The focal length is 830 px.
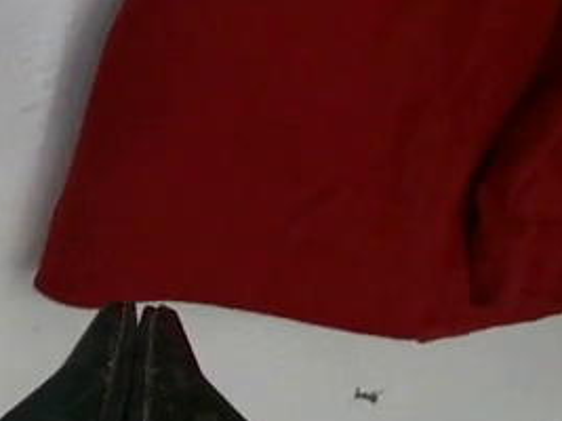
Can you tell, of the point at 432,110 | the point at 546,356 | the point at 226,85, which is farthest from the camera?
the point at 546,356

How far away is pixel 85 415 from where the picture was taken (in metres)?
0.089

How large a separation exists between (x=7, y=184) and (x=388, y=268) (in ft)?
0.408

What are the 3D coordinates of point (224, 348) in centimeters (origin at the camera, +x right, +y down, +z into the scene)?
(-1.8, 4.3, 25.8)

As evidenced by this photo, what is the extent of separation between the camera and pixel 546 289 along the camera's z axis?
1.027 feet

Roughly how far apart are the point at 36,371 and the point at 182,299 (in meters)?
0.046

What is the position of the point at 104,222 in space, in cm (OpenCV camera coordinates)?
(-4.6, 0.3, 21.1)

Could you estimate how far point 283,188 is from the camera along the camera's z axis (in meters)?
0.238

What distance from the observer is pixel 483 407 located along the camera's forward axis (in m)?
0.336

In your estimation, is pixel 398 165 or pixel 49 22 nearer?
pixel 49 22

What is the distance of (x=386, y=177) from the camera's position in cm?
25.6

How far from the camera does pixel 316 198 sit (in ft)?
0.805

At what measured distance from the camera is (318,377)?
283 mm

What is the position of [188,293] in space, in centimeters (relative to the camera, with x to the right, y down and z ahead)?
(-2.7, 2.4, 23.4)

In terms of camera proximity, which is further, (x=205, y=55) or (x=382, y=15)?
(x=382, y=15)

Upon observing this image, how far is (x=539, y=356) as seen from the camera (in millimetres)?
342

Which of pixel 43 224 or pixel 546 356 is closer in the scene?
pixel 43 224

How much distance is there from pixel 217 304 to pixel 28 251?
0.059 meters

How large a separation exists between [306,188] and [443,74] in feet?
0.175

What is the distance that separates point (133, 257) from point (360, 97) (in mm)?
79

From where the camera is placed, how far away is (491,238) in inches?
11.22

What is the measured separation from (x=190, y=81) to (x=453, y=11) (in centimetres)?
8.5

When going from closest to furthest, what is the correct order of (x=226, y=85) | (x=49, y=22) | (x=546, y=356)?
(x=49, y=22), (x=226, y=85), (x=546, y=356)
